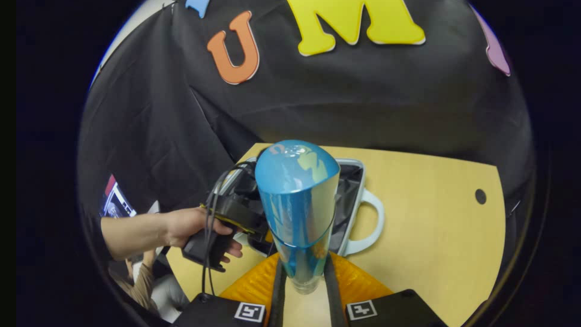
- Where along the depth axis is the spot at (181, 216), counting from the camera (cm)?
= 22.7
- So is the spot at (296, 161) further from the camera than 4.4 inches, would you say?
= no
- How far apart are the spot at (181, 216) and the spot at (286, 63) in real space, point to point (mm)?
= 524
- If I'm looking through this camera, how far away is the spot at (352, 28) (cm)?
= 34.3
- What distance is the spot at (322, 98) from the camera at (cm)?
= 55.8
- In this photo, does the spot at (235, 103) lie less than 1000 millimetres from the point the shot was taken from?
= yes
